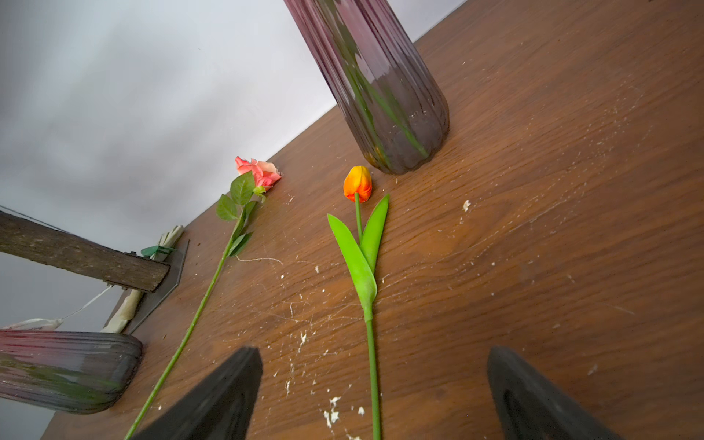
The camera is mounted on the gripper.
Operator: distance from camera to the spot at (x=326, y=81)?
Robot: 22.4cm
Operator: What's the straight distance from the spot at (x=528, y=323) over to the spot at (x=353, y=411)?
Robot: 13.1cm
Operator: Please give distance of the spot at (x=571, y=47) from the spot at (x=573, y=235).
Robot: 19.3cm
